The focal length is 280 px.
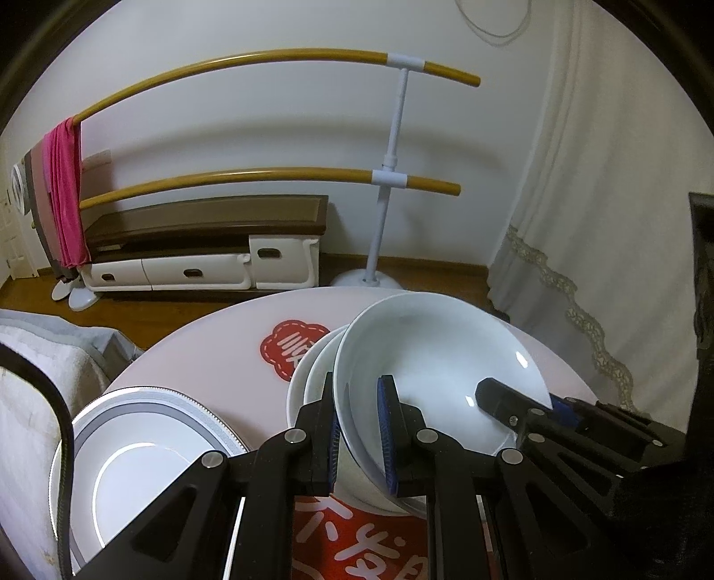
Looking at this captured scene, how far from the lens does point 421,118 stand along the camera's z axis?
1012 mm

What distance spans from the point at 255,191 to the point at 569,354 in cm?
157.4

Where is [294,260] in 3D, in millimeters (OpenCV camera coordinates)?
(-262, -215, 1107)

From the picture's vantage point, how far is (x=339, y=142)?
1075 mm

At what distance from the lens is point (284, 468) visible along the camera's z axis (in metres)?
0.064

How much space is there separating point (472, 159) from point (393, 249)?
672 millimetres

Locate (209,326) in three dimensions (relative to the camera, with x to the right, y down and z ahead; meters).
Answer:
(-0.159, 0.015, 0.266)

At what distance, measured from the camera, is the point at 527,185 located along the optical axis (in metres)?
1.071

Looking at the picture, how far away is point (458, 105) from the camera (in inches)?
37.32

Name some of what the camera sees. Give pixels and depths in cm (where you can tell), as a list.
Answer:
- table (213, 357): 24.0 cm
- cable (63, 428)

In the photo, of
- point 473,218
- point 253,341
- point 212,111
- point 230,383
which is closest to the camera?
point 230,383

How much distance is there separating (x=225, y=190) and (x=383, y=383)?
140.4 cm

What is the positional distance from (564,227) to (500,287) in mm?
517

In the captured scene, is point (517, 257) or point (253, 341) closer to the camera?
point (253, 341)

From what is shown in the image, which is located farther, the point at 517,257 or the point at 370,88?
the point at 517,257

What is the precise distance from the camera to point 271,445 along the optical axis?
7.4 cm

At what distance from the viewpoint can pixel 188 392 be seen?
0.209m

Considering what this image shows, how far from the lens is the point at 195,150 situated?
0.983m
